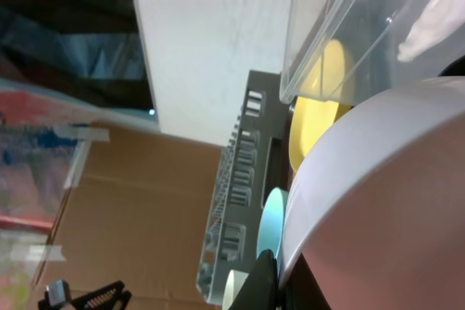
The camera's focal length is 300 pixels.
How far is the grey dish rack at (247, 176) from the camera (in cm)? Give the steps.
Actual span: about 45.8 cm
Opposite edges: (220, 304), (270, 74)
Apparent span = sqrt((270 - 220)^2 + (304 - 74)^2) = 235 px
Distance = focal length * actual span / apparent span = 300 * 45.8 / 235 = 58.5 cm
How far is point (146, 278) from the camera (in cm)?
103.8
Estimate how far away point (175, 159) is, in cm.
117.6
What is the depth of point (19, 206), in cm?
101.0
